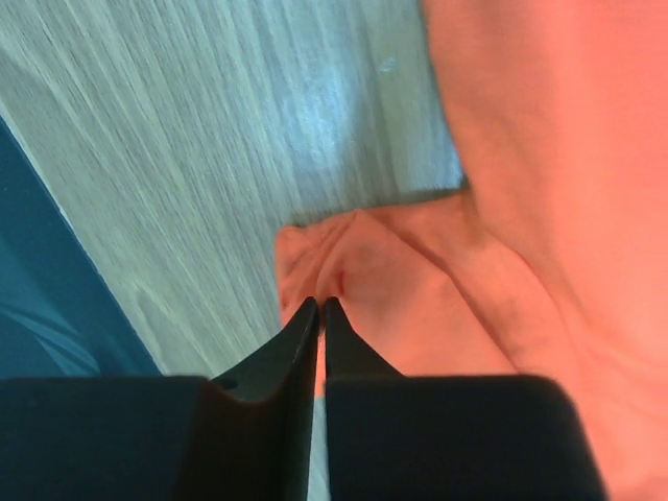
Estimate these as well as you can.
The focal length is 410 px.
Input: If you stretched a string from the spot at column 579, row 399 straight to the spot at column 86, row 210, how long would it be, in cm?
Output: Looks like 21.9 cm.
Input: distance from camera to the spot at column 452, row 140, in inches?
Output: The spot at column 452, row 140 sits about 5.0 in away.
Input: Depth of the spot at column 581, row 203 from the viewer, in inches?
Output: 4.9 in from the camera.
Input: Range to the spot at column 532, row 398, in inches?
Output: Its depth is about 1.3 in.
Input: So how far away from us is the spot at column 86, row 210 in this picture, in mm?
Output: Approximately 170 mm.
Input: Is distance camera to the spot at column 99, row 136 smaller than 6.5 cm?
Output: nope
